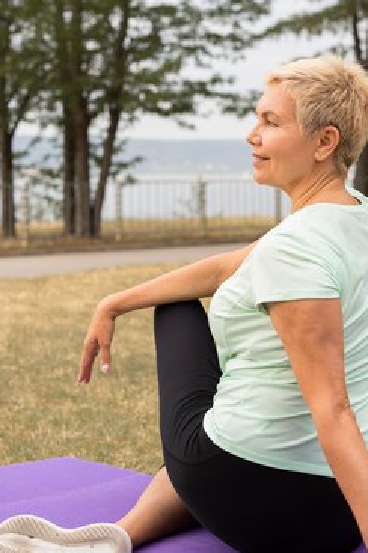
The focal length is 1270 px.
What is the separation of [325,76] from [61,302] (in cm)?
905

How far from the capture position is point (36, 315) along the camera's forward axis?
11091 mm

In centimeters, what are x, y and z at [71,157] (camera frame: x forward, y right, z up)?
(2478, -219, 233)

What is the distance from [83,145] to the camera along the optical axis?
24176mm

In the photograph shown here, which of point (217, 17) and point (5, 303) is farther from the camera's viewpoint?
point (217, 17)

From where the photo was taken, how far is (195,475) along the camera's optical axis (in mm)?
3554

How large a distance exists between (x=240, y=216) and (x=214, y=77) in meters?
3.47

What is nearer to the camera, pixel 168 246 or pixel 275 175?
pixel 275 175

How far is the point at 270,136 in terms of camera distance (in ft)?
11.2

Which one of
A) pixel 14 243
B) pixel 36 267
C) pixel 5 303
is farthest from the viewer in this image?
pixel 14 243

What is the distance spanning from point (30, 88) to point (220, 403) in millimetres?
20283

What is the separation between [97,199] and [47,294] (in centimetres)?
1140

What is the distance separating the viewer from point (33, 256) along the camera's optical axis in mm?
20970

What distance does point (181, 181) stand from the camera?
25116mm

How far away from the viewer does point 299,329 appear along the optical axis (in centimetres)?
318

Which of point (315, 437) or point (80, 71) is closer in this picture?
point (315, 437)

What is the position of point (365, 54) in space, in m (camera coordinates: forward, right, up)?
(26.35, 3.81, 4.64)

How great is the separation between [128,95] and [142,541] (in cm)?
1985

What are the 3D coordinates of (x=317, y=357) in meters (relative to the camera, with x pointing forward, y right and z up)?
(3.18, 0.33, -0.20)

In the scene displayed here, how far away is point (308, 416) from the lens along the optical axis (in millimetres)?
3451

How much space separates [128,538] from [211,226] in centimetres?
2222

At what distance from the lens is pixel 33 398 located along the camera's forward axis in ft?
23.2

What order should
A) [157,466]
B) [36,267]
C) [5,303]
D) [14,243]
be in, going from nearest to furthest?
[157,466]
[5,303]
[36,267]
[14,243]
